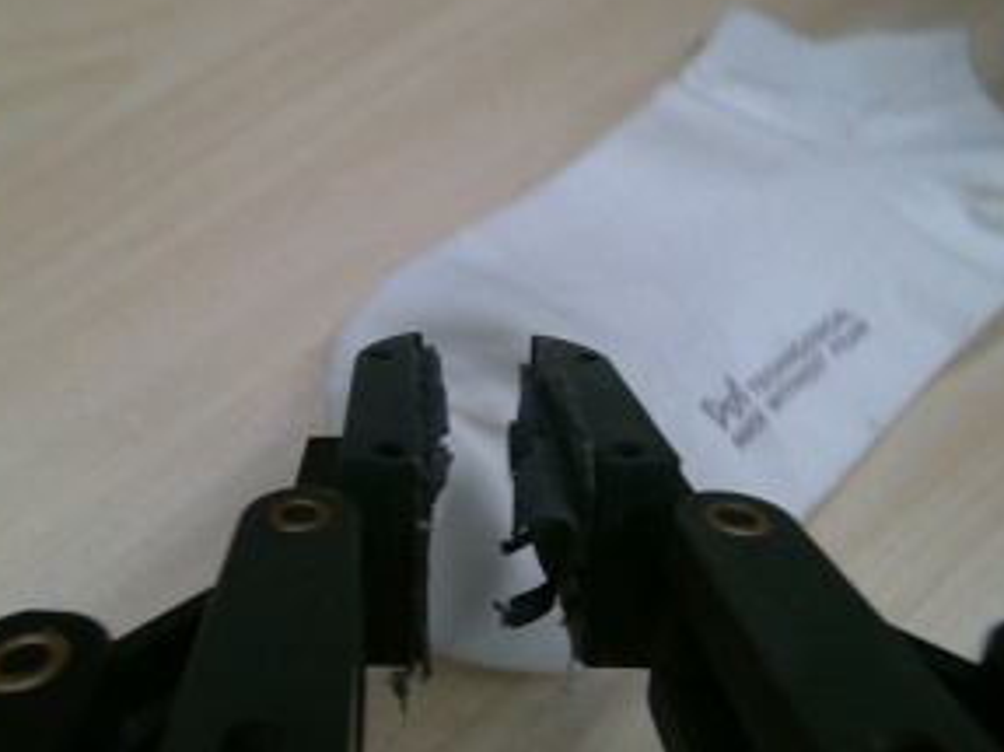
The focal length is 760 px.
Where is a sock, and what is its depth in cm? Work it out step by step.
Location: (785, 239)
Endpoints: (583, 155), (835, 481)
Size in the image = √((835 - 583)² + (481 - 155)²) = 412 px
Physical size ≈ 8.2 cm
Depth = focal length · physical size / size in the image = 760 · 8.2 / 412 = 15.1 cm
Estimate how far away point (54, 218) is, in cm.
15.7
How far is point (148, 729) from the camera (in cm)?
6.2
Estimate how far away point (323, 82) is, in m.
0.178
